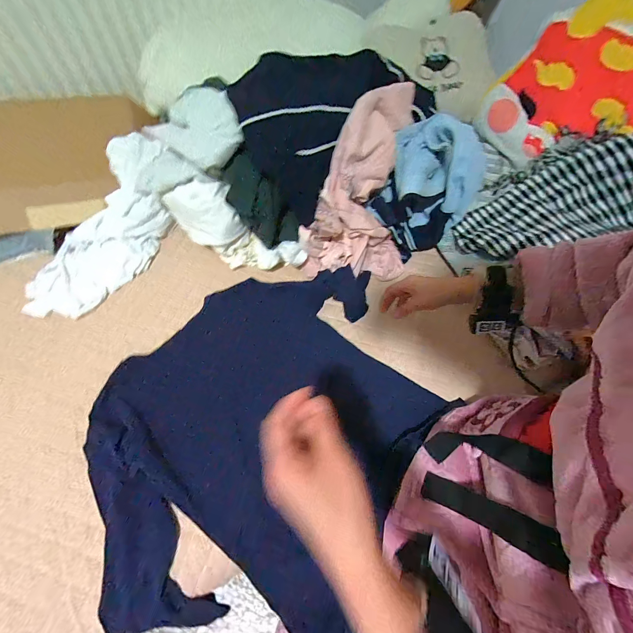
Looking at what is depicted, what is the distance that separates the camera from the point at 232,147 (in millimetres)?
483

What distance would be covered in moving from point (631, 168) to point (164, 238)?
863mm

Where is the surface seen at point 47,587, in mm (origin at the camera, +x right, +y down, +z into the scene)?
(-340, 343, 379)

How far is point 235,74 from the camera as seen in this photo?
3.290 ft

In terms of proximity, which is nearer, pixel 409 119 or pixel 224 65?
pixel 409 119

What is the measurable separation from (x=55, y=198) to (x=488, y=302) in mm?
870

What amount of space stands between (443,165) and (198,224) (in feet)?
1.580

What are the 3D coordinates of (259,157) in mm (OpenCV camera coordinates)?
(-99, -275, 520)

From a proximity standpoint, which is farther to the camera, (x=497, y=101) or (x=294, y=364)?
(x=497, y=101)

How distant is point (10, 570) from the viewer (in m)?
0.387

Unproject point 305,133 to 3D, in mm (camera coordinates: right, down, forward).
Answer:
(-20, -316, 516)

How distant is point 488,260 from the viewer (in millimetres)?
568

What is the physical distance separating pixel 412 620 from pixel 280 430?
137mm

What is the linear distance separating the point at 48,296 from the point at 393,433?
69.2cm

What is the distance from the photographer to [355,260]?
0.613 m

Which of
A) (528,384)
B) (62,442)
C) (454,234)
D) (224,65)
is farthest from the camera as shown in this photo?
(224,65)

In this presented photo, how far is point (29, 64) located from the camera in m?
0.694

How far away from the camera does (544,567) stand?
26.9 cm

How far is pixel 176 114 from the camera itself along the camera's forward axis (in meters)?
0.512

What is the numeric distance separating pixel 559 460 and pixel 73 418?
0.634 metres

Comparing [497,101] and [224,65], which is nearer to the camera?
[497,101]

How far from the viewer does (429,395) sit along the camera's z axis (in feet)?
1.693

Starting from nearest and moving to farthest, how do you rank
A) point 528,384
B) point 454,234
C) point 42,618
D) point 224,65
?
point 42,618 < point 528,384 < point 454,234 < point 224,65
